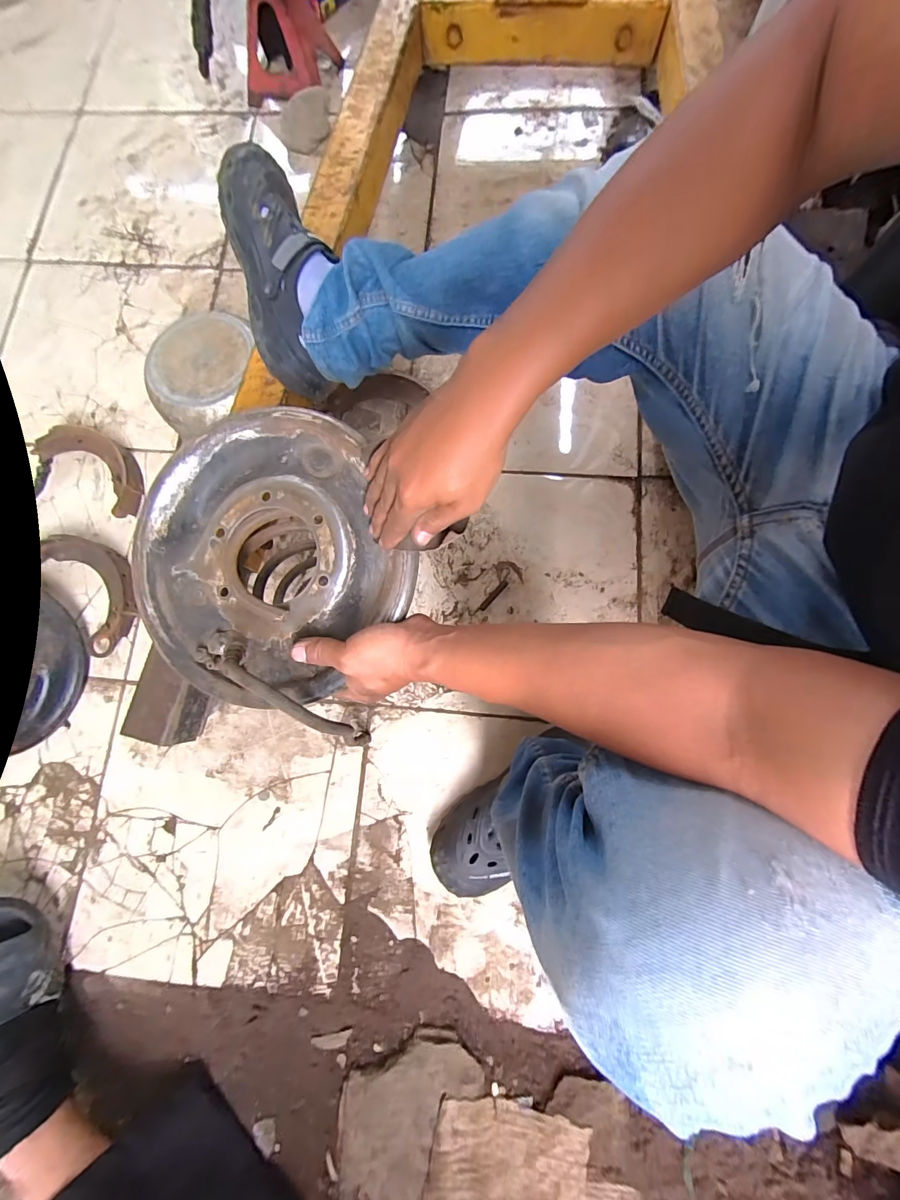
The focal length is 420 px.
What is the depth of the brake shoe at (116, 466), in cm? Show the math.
Edges: (36, 475), (142, 476)
True span parallel to the image plane: about 18.5 cm
Apparent span = sqrt((142 - 36)^2 + (476 - 475)^2) = 106 px
Distance from the camera = focal length * true span / apparent span = 420 * 18.5 / 106 = 73.3 cm
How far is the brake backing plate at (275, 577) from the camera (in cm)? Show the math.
Edges: (319, 411), (222, 702)
True span parallel to the image plane: about 27.7 cm
Apparent span = sqrt((319 - 222)^2 + (702 - 411)^2) = 307 px
Distance from the camera = focal length * true span / apparent span = 420 * 27.7 / 307 = 37.9 cm
